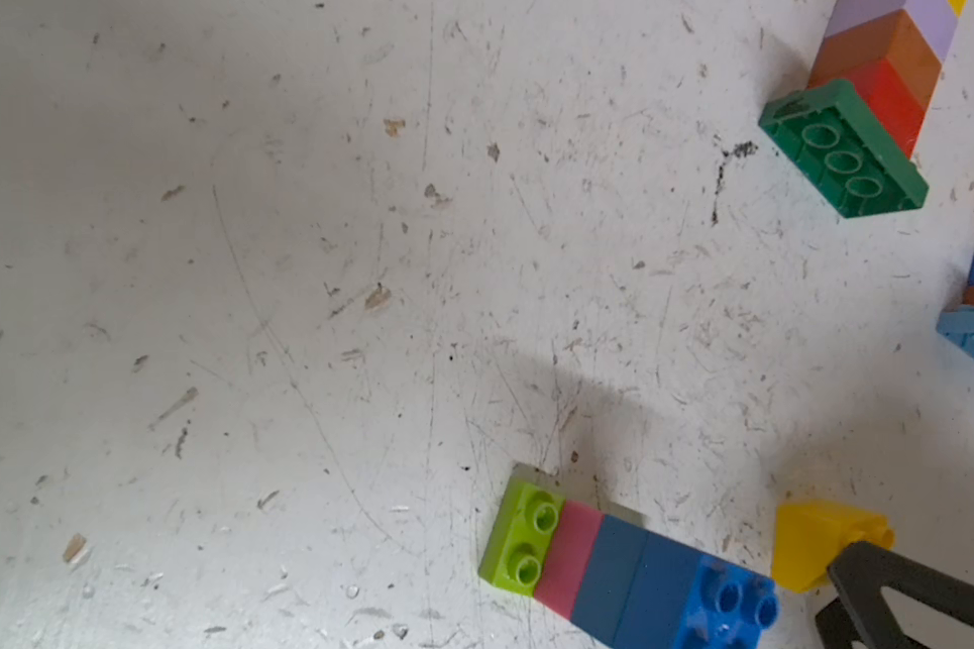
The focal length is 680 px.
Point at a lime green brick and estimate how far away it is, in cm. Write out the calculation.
Position in the image: (529, 513)
Opposite edges: (504, 588), (538, 488)
Size in the image = sqrt((538 - 504)^2 + (588 - 488)^2) = 106 px
Physical size ≈ 3.1 cm
Depth = focal length * physical size / size in the image = 680 * 3.1 / 106 = 19.9 cm
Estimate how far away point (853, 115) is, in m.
0.234
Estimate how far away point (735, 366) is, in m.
0.261
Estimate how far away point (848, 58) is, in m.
0.251
